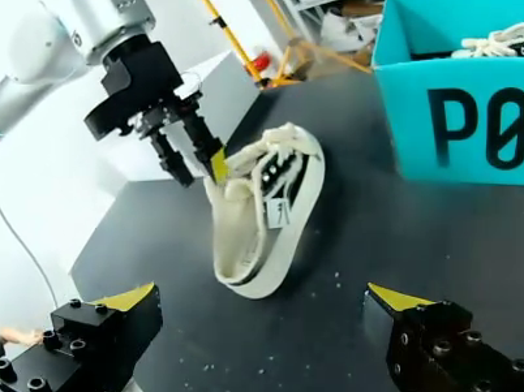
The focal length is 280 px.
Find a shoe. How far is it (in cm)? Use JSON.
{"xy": [260, 216], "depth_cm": 30.3}
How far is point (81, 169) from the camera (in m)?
1.306
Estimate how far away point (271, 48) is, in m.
2.184
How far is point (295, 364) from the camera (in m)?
0.238
